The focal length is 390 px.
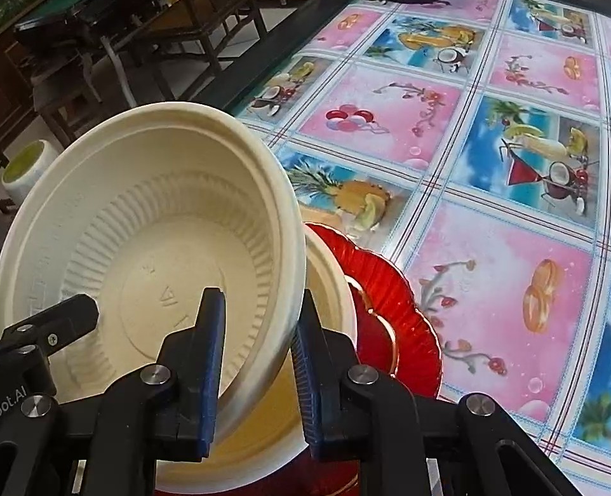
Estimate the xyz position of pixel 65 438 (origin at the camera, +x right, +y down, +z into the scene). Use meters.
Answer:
(-0.048, 0.042, 0.063)

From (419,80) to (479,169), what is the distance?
0.13 m

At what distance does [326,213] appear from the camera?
29.8 cm

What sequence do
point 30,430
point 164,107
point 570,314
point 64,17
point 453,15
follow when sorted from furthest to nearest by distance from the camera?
point 64,17 > point 453,15 > point 570,314 > point 164,107 > point 30,430

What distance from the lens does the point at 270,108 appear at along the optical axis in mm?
381

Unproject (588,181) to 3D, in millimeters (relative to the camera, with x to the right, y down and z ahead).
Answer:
(235, -45, 256)

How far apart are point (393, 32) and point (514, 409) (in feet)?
1.41

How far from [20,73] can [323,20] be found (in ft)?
8.94

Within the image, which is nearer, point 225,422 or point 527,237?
point 225,422

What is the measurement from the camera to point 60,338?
0.13m

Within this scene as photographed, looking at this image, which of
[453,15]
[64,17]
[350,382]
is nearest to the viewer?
[350,382]

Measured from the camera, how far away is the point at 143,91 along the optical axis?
1971 mm

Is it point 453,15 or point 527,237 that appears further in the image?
point 453,15

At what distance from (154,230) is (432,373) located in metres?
0.15

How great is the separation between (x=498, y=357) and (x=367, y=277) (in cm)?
9.9

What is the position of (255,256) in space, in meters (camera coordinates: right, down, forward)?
(-0.021, 0.004, 0.160)

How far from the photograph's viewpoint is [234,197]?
161 mm

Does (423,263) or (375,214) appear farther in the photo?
(375,214)

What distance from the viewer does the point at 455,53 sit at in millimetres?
382

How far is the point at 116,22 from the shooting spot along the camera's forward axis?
132.5cm

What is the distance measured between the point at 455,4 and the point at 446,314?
454mm

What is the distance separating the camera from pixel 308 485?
0.17 meters

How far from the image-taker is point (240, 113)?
0.39 metres
